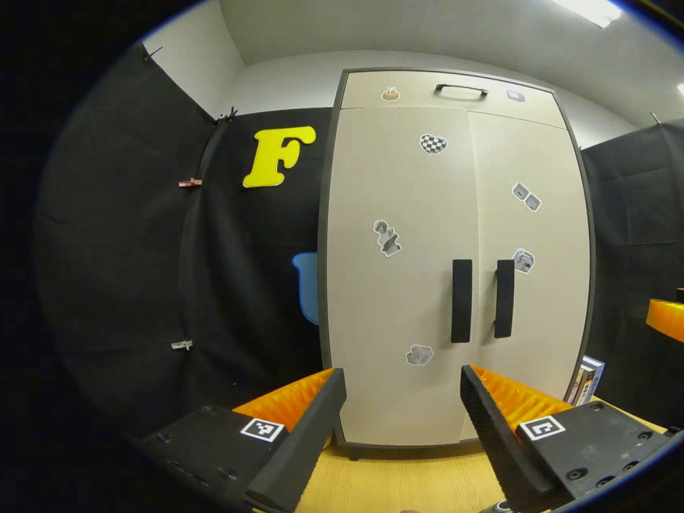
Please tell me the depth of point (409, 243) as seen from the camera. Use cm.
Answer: About 36.2 cm.
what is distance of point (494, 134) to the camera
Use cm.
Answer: 34.3 cm or so.
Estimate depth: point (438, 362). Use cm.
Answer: Around 35.1 cm.
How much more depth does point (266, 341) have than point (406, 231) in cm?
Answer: Around 56.1 cm, I think.
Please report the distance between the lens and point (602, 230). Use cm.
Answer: 64.8 cm or so.
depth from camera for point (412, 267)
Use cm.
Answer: Looks like 36.0 cm.
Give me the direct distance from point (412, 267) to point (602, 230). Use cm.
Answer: Close to 108.9 cm.
